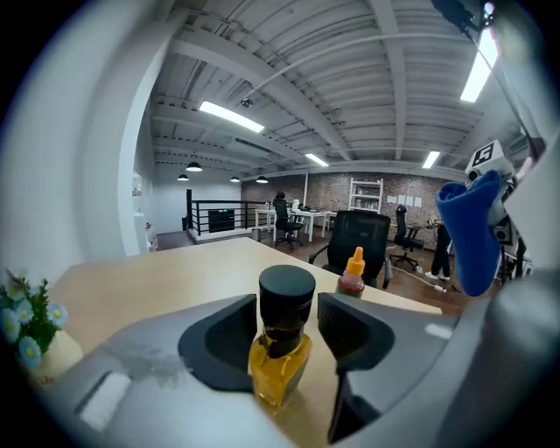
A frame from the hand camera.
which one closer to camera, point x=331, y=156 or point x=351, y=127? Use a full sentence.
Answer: Out of point x=331, y=156 and point x=351, y=127, closest to the camera is point x=351, y=127.
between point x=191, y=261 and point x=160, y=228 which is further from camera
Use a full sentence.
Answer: Comparing how far point x=191, y=261 and point x=160, y=228 are from the camera, the farther is point x=160, y=228.
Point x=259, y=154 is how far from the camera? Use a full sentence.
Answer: Along the camera's viewing axis, point x=259, y=154 is 4.31 m out.
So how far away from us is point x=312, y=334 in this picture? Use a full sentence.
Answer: Point x=312, y=334 lies at roughly 0.22 m from the camera.
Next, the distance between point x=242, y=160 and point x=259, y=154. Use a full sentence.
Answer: Going straight from point x=242, y=160 to point x=259, y=154 covers 0.91 m.
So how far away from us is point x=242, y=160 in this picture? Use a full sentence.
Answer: The range from the camera to point x=242, y=160 is 4.81 m.
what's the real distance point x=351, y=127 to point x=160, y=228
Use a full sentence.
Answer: A string stretched from point x=351, y=127 to point x=160, y=228 would measure 7.51 m.
